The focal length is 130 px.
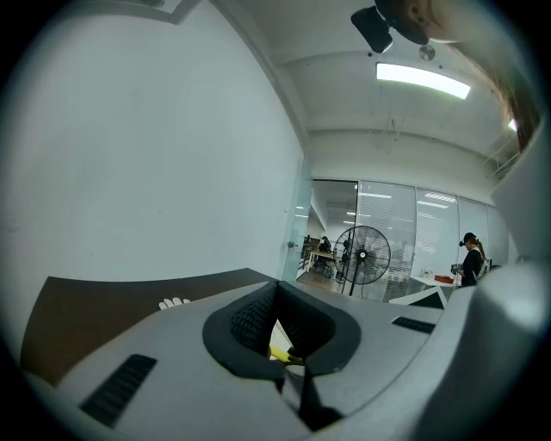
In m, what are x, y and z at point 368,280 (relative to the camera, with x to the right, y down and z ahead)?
(1.288, 0.858, 1.528)

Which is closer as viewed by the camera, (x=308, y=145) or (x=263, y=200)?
(x=263, y=200)

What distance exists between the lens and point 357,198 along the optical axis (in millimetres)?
2441

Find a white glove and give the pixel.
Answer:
(174, 302)

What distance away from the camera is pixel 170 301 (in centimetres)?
37.4

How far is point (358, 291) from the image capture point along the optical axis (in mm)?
2243

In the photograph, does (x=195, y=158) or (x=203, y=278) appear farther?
(x=203, y=278)

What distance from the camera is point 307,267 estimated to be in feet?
16.20

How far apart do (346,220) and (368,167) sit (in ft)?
5.04

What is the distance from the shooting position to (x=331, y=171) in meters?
2.71

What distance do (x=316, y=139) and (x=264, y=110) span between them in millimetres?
2423

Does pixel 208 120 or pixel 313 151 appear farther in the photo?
pixel 313 151

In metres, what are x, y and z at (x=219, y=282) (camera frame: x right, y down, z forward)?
(-0.339, 0.369, 0.693)

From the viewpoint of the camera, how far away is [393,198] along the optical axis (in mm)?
2146

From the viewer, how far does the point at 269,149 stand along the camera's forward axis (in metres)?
1.21

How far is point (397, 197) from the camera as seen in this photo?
2115 millimetres

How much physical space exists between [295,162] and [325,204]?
2.16 meters

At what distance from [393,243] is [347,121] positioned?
276.4cm

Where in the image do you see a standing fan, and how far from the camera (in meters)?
[362, 256], 1.796 meters
